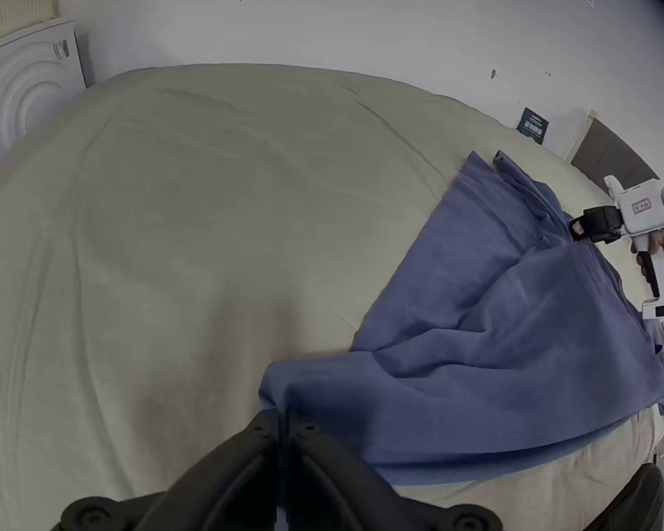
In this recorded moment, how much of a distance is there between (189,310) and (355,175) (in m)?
0.198

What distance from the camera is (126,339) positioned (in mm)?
118

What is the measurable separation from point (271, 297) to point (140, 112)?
0.429 metres

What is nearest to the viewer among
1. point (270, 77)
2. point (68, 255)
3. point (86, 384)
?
point (86, 384)

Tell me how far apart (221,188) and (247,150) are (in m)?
0.074

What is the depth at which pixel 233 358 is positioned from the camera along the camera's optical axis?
0.128 meters

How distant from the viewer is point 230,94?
1.305 ft

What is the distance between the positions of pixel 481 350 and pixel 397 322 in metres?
0.065

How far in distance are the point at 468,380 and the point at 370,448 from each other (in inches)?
2.98

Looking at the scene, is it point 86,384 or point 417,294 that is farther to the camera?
point 417,294

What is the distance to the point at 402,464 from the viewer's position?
11.6 cm

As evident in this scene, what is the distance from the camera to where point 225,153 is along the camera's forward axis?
9.95 inches

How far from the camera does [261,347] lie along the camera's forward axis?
0.445 feet

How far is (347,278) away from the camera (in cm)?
17.6

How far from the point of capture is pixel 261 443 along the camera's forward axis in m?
0.074

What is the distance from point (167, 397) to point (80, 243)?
6.10 inches

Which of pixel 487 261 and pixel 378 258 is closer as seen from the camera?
pixel 378 258

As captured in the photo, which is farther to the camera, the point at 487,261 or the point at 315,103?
the point at 315,103

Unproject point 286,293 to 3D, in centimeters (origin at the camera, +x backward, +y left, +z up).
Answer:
(-16.0, 2.8, -1.7)

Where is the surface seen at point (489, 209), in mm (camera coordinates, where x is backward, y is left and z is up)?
(-282, -185, 69)

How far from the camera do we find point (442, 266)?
0.670ft

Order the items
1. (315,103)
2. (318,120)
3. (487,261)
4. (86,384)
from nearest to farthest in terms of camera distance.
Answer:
(86,384) < (487,261) < (318,120) < (315,103)

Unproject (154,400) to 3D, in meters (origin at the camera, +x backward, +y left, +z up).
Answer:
(-0.103, 0.088, -0.068)
